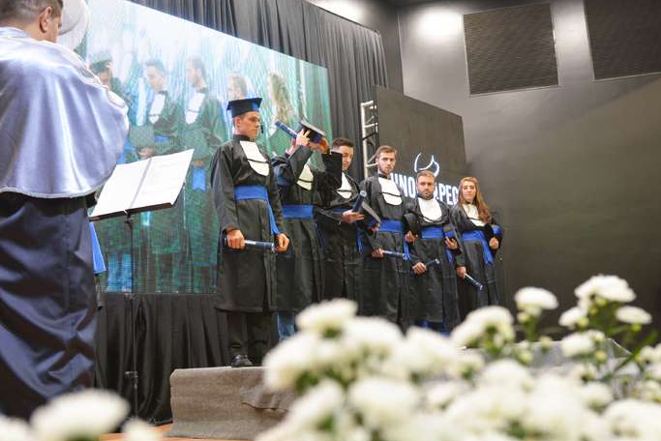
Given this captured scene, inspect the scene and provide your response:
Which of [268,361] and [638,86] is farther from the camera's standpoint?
[638,86]

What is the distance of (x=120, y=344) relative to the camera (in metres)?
4.58

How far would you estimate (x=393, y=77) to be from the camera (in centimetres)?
959

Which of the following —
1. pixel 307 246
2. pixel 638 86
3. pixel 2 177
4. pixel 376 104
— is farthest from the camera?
pixel 638 86

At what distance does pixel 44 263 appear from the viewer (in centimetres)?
189

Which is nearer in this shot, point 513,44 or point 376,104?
point 376,104

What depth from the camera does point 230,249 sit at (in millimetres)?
4168

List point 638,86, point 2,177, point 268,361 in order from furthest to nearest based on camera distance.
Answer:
point 638,86
point 2,177
point 268,361

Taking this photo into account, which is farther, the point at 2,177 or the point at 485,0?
the point at 485,0

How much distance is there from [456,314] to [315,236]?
2.07 metres

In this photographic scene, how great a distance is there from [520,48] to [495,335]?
374 inches

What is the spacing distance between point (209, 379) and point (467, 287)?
3431 mm

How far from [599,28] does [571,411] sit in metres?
9.74

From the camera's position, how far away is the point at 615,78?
9.09 m

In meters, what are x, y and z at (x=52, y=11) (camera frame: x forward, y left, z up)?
(2.17, 0.83, 0.63)

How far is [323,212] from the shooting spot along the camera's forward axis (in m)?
5.24

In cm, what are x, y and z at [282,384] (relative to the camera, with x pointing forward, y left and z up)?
(34, 2, -8)

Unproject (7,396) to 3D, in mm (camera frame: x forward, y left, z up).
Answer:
(1796, 804, -439)

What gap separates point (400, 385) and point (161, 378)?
4.82 metres

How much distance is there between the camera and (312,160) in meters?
7.18

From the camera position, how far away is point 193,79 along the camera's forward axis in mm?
6218

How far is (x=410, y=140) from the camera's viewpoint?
7.94 m

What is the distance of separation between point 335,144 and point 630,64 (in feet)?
16.9
